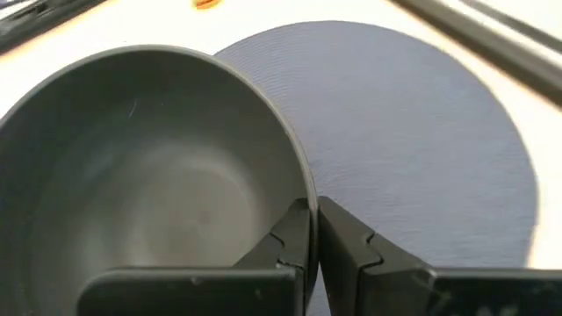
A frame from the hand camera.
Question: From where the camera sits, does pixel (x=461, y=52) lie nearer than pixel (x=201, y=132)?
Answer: No

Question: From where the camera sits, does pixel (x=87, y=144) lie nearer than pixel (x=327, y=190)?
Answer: Yes

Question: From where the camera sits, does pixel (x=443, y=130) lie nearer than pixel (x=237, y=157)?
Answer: No

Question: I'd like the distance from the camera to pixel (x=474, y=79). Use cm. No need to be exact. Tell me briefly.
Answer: 27 cm, roughly.

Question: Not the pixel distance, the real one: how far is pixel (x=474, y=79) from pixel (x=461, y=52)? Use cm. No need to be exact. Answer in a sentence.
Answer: The distance is about 4 cm.

